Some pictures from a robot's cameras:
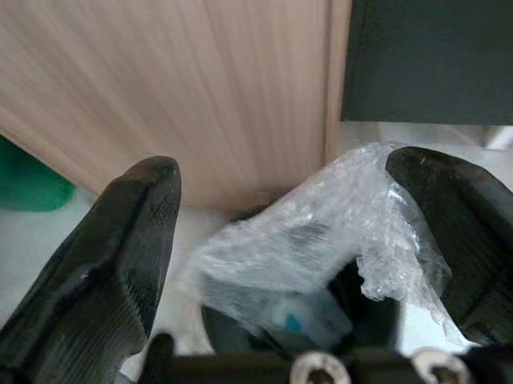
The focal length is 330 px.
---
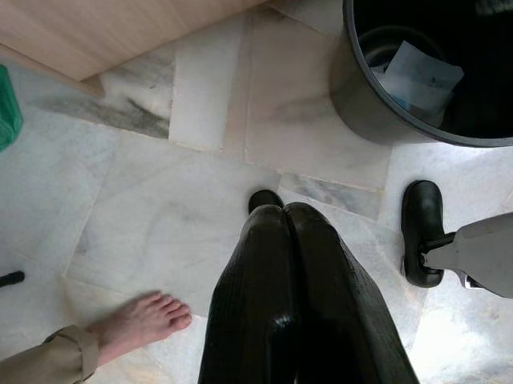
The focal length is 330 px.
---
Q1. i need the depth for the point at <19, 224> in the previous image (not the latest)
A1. ~89.2 cm.

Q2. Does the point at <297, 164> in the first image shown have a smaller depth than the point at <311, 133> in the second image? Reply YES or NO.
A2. YES.

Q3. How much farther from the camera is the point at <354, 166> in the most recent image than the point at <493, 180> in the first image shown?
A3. 54.1 cm.

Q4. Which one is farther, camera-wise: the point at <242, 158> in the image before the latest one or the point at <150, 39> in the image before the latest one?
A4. The point at <242, 158> in the image before the latest one.

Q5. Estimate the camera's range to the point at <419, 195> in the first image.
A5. ~8.6 cm.

